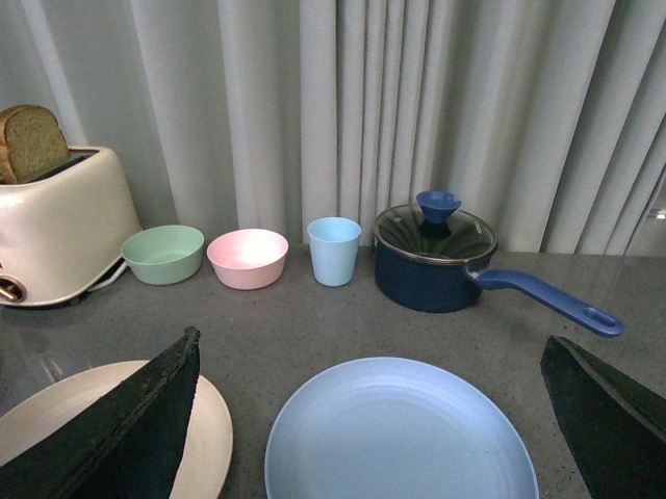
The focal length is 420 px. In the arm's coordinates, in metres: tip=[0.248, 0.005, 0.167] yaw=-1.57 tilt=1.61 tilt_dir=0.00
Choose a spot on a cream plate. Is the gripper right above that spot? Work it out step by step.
Cream plate: pixel (209, 438)
Going straight down, the gripper lands: below the image
Offset right in the image ≈ -0.122 m
Offset up in the image ≈ 0.165 m
Image right, in the arm's axes = (cos(yaw), sin(yaw)) = (cos(-1.57), sin(-1.57)) = (0.001, -1.000)
Image up, in the arm's axes = (-sin(yaw), cos(yaw)) = (1.000, 0.001)
Move = offset right × image right + offset up × image up = -0.122 × (0.001, -1.000) + 0.165 × (1.000, 0.001) = (0.165, 0.122) m
New position = tip + move = (0.248, 0.005) + (0.165, 0.122) = (0.413, 0.127) m
Distance to move = √(0.165² + 0.122²) = 0.205 m
Lined up (within 0.02 m)? 0.205 ≥ 0.02, so no
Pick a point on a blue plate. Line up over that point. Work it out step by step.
Blue plate: pixel (401, 438)
Going straight down, the gripper lands: below the image
Offset right in the image ≈ 0.049 m
Offset up in the image ≈ 0.182 m
Image right, in the arm's axes = (cos(yaw), sin(yaw)) = (cos(-1.57), sin(-1.57)) = (0.001, -1.000)
Image up, in the arm's axes = (-sin(yaw), cos(yaw)) = (1.000, 0.001)
Move = offset right × image right + offset up × image up = 0.049 × (0.001, -1.000) + 0.182 × (1.000, 0.001) = (0.182, -0.049) m
New position = tip + move = (0.248, 0.005) + (0.182, -0.049) = (0.430, -0.044) m
Distance to move = √(0.182² + (-0.049)²) = 0.188 m
Already lined up (within 0.02 m)? 0.188 ≥ 0.02, so no
